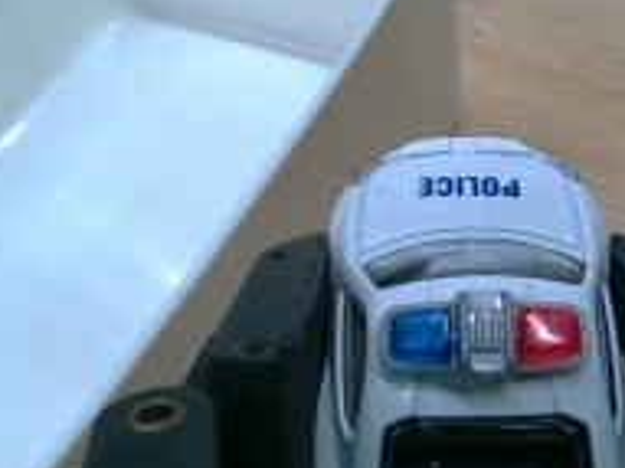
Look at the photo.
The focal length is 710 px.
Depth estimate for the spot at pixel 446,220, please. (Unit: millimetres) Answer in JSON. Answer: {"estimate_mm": 94}
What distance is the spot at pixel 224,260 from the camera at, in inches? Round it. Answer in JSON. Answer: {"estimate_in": 6}
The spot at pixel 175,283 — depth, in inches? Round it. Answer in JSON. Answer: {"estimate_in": 10}
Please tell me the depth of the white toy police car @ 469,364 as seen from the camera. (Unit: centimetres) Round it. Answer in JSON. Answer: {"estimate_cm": 8}
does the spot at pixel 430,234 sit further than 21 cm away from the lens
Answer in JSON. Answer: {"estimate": false}
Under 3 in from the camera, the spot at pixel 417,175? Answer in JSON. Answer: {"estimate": false}
